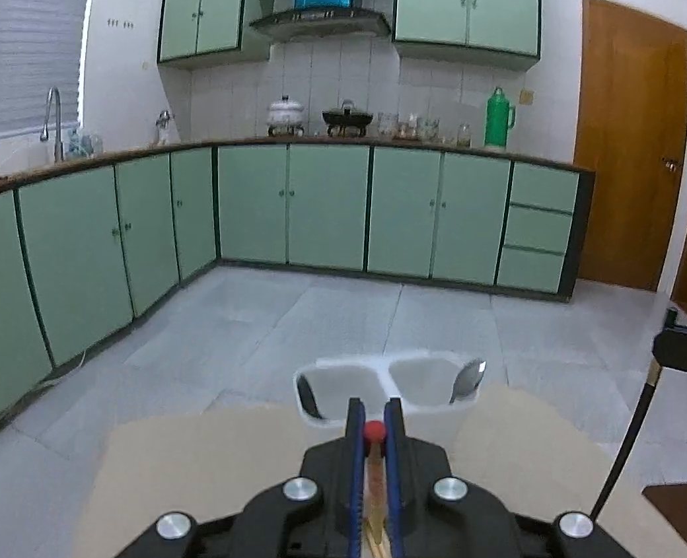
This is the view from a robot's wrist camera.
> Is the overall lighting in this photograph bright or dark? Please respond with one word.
Bright
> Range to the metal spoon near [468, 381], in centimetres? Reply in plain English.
The distance from the camera to the metal spoon near [468, 381] is 32.7 centimeters.
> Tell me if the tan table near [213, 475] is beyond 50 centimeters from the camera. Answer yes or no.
No.
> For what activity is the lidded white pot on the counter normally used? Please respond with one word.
Cooking
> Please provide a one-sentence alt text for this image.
A black gripper is positioned before a white two-compartment container in a kitchen with pale green cabinets.
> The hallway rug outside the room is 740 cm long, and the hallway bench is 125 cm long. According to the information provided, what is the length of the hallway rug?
740 cm
